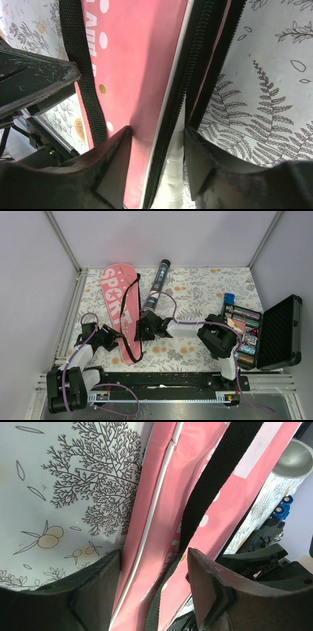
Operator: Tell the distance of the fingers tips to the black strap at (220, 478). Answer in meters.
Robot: 0.073 meters
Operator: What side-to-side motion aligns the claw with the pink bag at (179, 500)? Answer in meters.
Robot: Right 0.017 meters
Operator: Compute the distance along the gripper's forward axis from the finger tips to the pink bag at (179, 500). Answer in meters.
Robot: 0.020 meters
